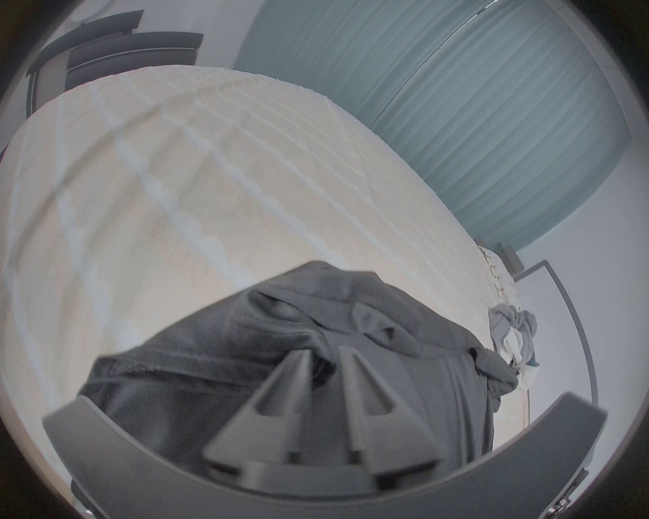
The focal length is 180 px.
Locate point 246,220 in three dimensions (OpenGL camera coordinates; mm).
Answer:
(-65, 32, -138)

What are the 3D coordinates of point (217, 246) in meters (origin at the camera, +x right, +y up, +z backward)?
(-0.077, 0.009, -0.115)

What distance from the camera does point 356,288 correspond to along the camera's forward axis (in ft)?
0.407

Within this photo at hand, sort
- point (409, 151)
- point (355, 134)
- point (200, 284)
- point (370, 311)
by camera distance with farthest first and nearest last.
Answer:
point (409, 151), point (355, 134), point (370, 311), point (200, 284)

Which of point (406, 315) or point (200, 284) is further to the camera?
point (406, 315)

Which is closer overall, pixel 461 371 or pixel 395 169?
pixel 461 371

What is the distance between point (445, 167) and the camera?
108.2 centimetres

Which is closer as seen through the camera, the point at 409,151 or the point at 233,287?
the point at 233,287

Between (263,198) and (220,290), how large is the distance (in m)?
0.098

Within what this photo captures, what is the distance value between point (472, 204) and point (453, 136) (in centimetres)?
56.1

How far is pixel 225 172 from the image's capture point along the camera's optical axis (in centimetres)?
15.0

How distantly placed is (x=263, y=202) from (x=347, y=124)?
0.675 m

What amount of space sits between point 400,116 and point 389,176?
3.520 feet

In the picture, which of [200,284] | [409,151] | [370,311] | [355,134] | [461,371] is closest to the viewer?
[200,284]

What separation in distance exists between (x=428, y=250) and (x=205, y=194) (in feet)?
1.227

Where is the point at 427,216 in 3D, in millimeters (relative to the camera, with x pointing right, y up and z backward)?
(315, 130, -478)

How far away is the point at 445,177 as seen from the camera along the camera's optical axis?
44.55 inches

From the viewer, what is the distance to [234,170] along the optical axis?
0.157 meters

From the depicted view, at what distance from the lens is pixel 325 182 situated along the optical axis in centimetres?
23.4

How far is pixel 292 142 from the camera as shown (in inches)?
10.00

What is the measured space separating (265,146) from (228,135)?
5.1 cm

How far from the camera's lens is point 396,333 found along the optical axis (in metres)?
0.130

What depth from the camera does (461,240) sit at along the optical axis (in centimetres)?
68.6
